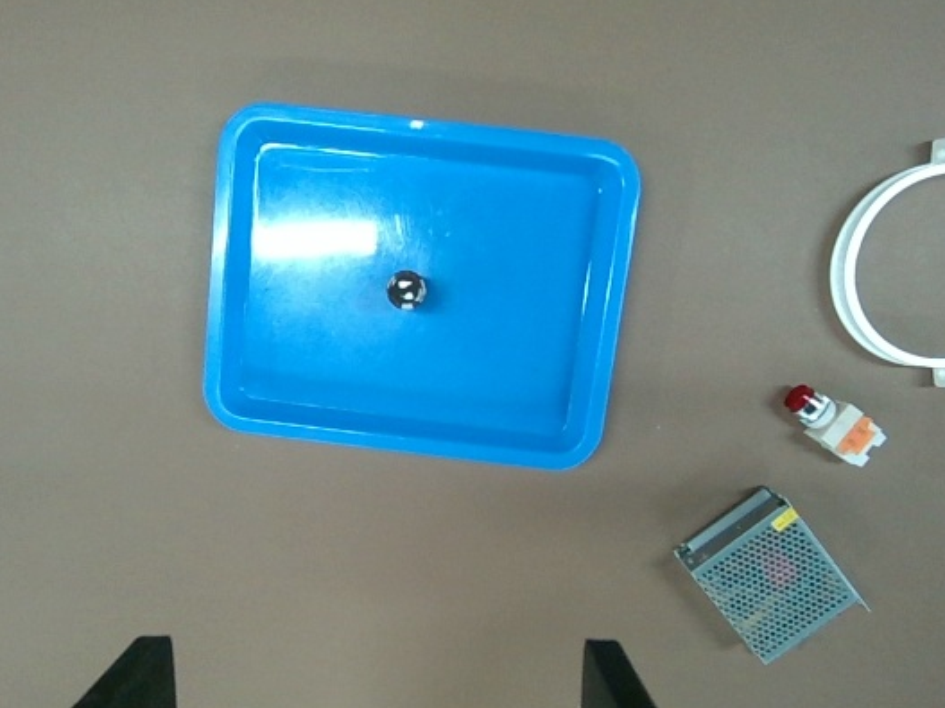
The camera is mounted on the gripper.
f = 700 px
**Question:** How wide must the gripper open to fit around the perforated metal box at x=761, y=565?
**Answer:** 9.7 cm

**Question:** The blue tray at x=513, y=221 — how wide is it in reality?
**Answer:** 33.4 cm

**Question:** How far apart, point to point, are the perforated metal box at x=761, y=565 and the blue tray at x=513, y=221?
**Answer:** 35.5 cm

